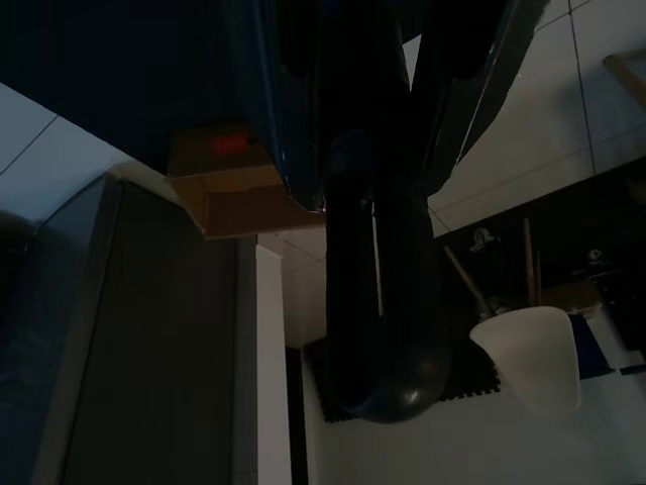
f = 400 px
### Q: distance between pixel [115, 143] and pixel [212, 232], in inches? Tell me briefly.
roughly 14.4 inches

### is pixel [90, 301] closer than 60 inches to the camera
Yes.

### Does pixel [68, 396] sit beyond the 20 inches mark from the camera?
Yes.

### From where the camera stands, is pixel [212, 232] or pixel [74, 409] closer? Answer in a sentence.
I'd say pixel [74, 409].

